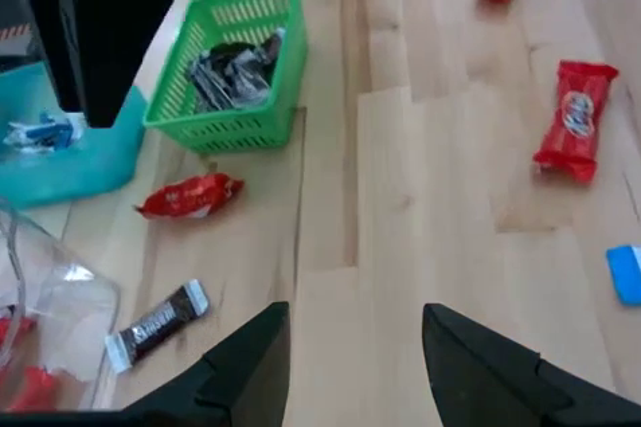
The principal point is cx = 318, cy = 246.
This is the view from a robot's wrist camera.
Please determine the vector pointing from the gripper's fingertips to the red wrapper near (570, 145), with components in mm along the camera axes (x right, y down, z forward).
(147, -81, 160)
